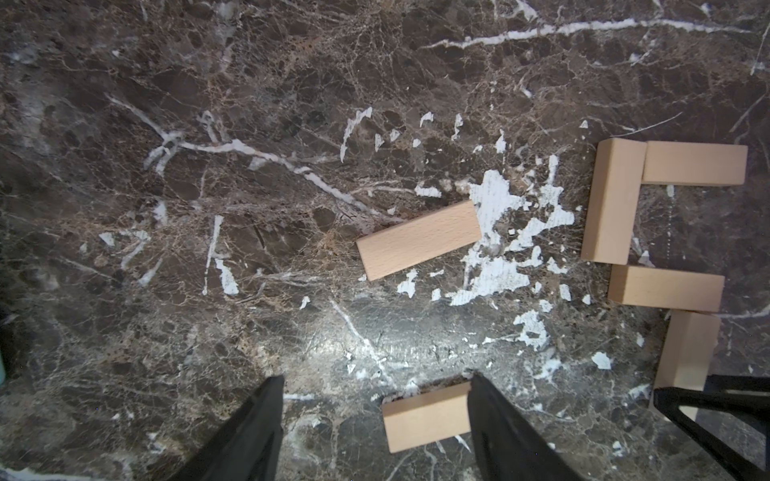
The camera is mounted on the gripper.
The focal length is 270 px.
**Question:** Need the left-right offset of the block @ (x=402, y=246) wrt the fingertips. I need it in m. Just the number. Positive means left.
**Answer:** -0.018

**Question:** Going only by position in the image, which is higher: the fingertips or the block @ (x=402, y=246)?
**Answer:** the block @ (x=402, y=246)

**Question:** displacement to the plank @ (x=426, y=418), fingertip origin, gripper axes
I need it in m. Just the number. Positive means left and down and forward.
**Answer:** [-0.038, 0.120, 0.065]

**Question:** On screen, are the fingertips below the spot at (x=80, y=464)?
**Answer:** no

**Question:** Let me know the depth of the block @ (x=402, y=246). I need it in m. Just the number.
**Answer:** 0.194

